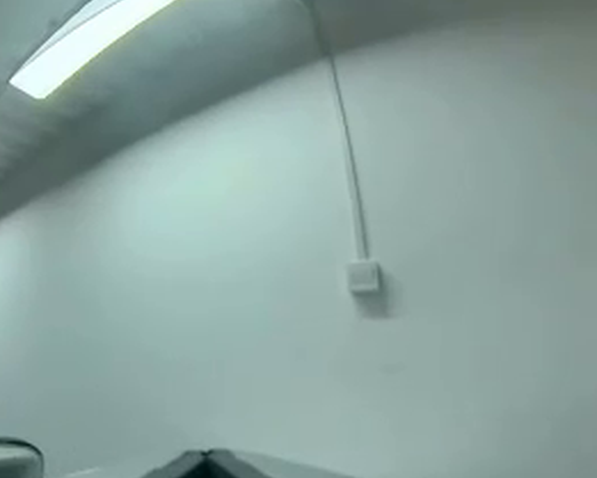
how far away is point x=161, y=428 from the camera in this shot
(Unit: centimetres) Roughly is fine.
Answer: 113
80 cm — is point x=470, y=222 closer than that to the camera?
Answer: no
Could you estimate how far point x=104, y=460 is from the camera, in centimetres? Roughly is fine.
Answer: 117
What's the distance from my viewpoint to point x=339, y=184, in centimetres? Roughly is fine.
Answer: 116
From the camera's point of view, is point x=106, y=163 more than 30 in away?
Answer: yes
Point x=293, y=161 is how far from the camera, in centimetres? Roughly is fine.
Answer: 125
